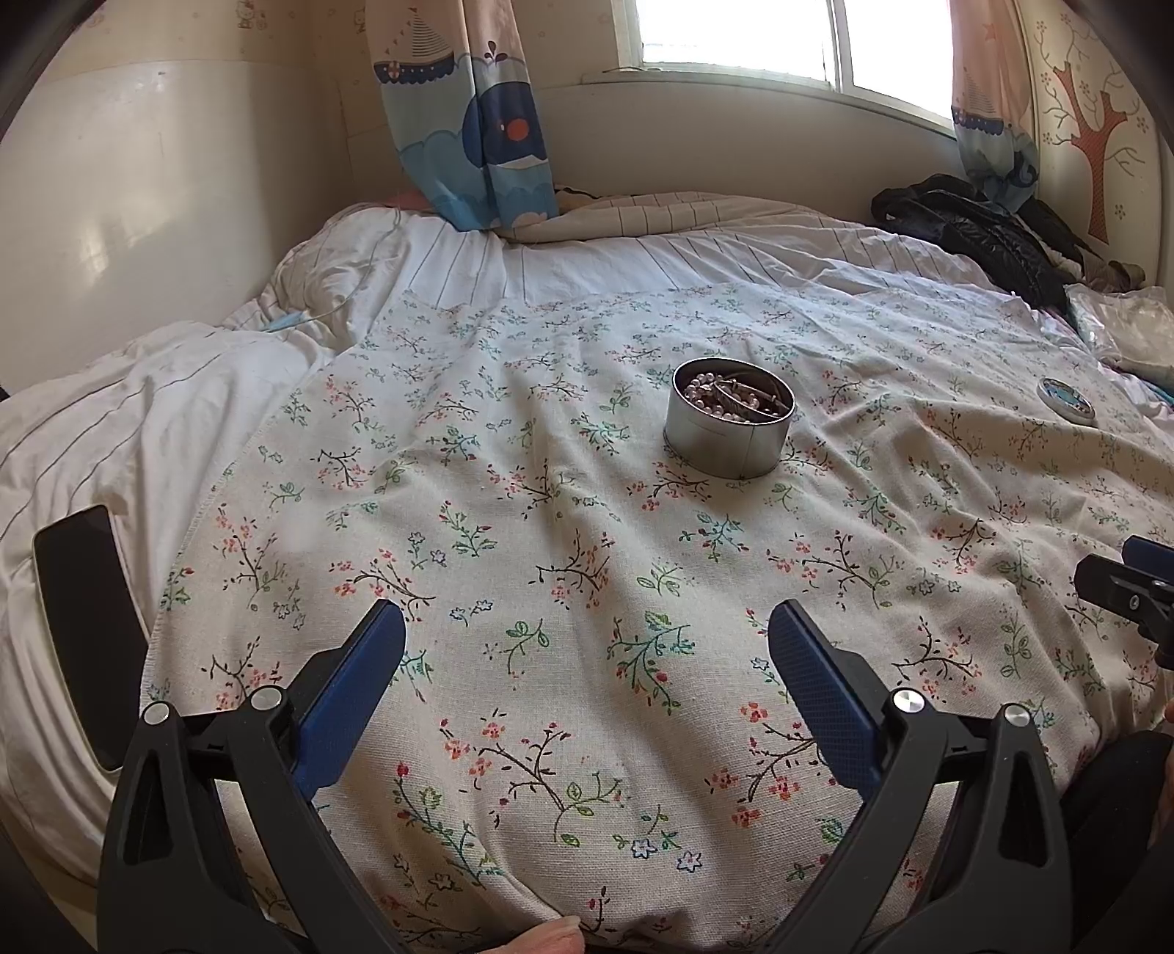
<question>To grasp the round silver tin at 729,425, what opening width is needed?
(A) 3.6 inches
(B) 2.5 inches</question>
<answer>A</answer>
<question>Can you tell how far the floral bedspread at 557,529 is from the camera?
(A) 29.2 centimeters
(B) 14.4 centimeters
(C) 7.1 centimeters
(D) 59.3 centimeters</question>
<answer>A</answer>
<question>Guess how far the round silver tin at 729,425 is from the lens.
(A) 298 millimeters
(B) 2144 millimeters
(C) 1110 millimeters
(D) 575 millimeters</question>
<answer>A</answer>
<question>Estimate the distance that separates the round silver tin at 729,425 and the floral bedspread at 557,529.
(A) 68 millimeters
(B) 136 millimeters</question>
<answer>B</answer>
